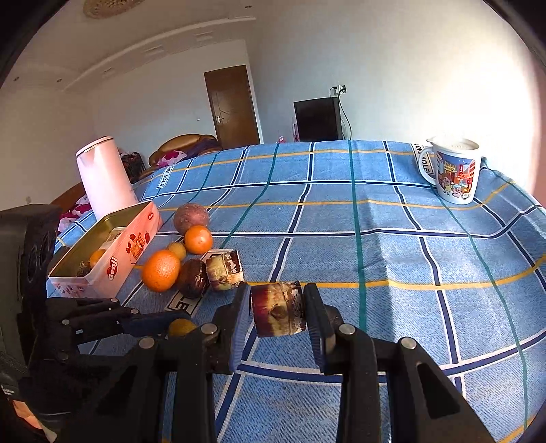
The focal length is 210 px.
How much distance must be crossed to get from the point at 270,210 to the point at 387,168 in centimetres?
23.4

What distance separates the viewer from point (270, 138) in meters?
3.674

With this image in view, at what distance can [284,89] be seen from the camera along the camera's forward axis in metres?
2.337

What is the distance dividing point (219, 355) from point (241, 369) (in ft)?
0.229

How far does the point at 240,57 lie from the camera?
3.135 metres

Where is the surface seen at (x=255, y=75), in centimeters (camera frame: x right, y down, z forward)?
(-39.9, -312.4, 322.7)

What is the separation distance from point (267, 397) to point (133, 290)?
193mm

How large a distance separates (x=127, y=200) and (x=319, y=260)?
0.507m

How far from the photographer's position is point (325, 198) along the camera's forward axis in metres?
0.307

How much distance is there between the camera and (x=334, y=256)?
19.7 centimetres

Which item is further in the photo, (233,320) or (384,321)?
(384,321)

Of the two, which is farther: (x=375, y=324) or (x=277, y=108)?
(x=277, y=108)

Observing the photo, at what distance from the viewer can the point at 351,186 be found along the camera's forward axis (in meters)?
0.331

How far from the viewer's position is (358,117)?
1.341m

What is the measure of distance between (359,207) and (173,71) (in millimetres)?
4641

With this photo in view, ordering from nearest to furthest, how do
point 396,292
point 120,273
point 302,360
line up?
point 302,360
point 396,292
point 120,273

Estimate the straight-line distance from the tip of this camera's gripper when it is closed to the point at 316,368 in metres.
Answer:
0.058

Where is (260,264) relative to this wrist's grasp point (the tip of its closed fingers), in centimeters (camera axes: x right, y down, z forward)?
(-1.6, -0.6, 8.3)

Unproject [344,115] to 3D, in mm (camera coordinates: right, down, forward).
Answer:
(565, -979, 1452)

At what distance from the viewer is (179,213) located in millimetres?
260

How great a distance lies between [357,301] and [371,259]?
0.053m

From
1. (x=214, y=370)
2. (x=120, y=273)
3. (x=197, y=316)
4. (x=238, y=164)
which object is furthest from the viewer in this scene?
(x=238, y=164)

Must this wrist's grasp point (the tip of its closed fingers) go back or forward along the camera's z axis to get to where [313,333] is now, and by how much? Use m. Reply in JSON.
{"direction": "back", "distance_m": 0.041}

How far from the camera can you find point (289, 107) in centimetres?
244.8

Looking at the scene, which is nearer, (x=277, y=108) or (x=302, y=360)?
(x=302, y=360)

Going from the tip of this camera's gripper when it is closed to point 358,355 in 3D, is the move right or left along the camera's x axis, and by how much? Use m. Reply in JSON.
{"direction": "right", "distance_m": 0.028}

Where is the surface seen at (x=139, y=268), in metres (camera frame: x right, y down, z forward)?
(-0.184, 0.046, 0.237)
